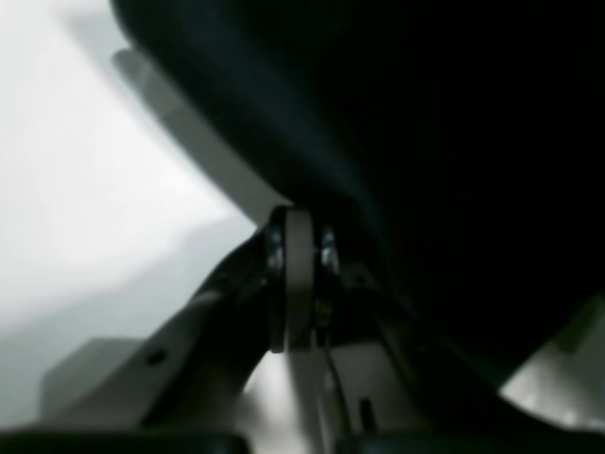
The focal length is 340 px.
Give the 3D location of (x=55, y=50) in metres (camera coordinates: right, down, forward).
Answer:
(-0.080, -0.057, 0.108)

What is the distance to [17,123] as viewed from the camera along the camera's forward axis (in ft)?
0.343

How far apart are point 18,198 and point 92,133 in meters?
0.030

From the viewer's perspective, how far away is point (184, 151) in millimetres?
117

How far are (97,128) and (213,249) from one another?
0.055 meters

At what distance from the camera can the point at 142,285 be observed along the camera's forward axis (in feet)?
0.372

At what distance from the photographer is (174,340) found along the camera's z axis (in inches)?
2.59

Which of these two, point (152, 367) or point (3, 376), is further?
point (3, 376)

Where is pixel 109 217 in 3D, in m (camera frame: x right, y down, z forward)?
(-0.064, -0.003, 0.111)

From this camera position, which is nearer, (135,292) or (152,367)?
(152,367)

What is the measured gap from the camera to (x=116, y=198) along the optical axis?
11.2 centimetres

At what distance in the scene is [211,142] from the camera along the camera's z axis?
119 millimetres

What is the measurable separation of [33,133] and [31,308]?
0.182ft

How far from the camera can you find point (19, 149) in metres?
0.105

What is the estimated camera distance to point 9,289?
0.104 metres

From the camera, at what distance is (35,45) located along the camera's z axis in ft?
0.348

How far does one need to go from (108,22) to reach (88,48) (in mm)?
11

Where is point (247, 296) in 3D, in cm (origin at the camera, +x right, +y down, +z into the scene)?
(-1.3, 1.7, 8.4)

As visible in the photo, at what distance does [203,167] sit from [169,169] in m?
0.011

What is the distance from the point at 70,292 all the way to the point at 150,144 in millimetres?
55

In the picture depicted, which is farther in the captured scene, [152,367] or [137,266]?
[137,266]
